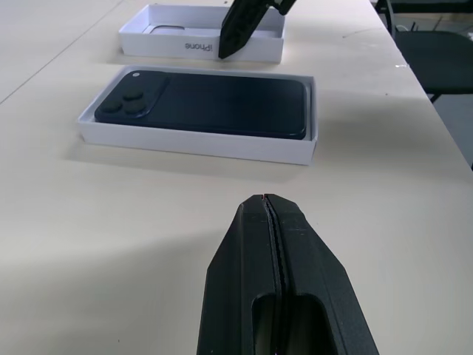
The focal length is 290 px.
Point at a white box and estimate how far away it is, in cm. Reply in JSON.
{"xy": [222, 144], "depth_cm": 19.6}
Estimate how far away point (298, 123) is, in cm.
19.9
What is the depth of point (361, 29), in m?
0.369
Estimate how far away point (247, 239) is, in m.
0.070
